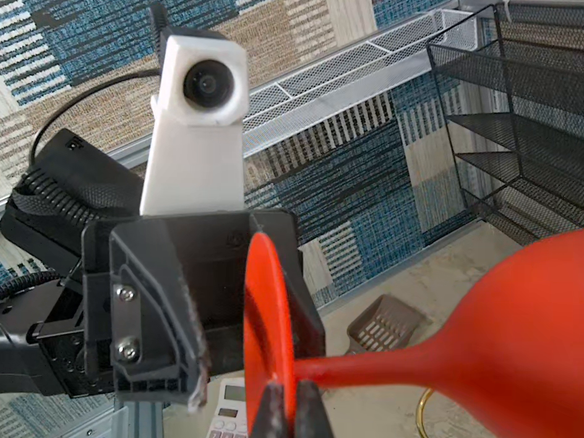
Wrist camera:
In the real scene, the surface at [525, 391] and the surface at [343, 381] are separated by 50 millimeters, point to point.
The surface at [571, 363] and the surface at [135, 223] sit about 152 millimeters from each other.
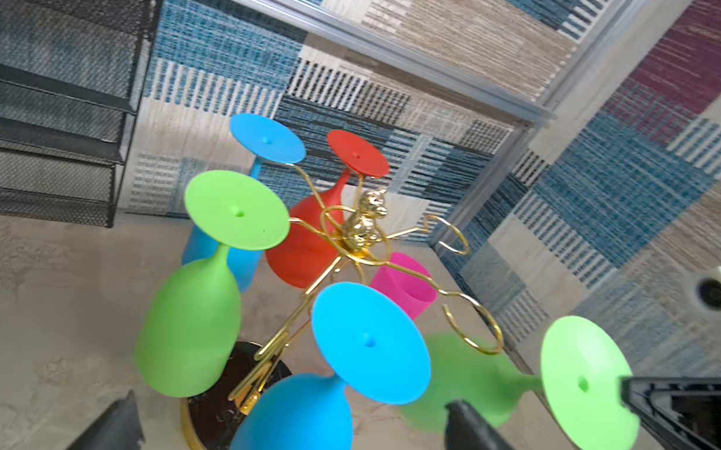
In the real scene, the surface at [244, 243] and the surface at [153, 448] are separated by 304 millimeters, point to point.
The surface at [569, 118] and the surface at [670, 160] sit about 184 millimeters from each other.
